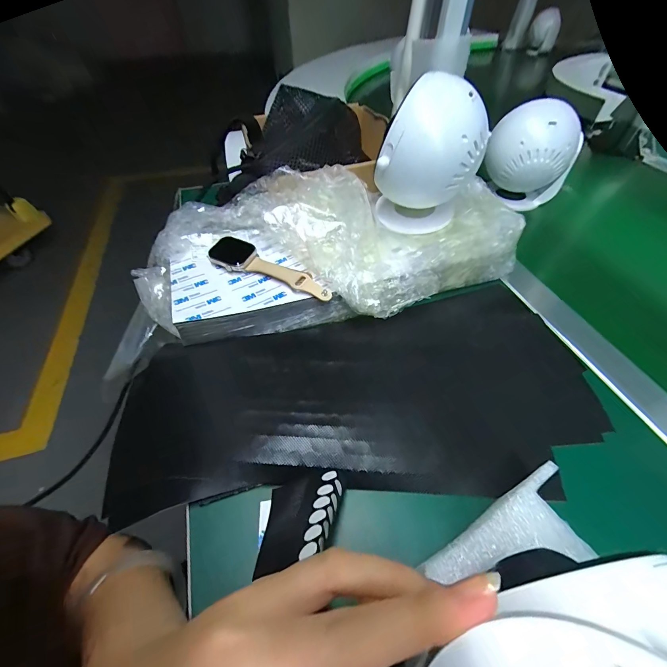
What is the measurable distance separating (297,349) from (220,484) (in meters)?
0.132

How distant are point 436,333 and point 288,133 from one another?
266 mm

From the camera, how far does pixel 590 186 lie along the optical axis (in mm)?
629

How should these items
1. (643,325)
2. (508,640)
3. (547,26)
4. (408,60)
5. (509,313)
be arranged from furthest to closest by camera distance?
(547,26) > (643,325) > (408,60) > (509,313) > (508,640)

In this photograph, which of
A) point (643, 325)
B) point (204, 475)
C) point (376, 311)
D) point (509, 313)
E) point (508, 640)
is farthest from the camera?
point (643, 325)

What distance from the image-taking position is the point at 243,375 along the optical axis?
301mm

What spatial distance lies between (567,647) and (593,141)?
33.87 inches

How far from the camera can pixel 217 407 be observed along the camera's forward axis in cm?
29.0

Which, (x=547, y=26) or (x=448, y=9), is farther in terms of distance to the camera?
(x=547, y=26)

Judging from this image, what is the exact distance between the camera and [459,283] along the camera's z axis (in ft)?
1.076

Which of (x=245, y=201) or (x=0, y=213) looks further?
(x=0, y=213)

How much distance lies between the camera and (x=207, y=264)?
0.312 metres

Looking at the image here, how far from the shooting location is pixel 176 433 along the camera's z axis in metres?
0.278

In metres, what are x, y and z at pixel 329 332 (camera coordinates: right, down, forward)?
(-0.004, -0.001, 0.310)

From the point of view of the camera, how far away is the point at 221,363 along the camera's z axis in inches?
11.74

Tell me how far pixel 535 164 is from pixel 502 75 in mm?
1404

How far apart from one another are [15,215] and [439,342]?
200.6cm

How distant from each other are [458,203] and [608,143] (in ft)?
1.670

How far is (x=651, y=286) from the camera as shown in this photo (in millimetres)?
583

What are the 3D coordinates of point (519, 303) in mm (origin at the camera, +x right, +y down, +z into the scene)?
(191, -31, 323)

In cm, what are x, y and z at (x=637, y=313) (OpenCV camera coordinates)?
(57.9, -3.7, 59.8)

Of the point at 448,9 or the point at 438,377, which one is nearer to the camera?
the point at 438,377

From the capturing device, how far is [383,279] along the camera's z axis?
0.952ft
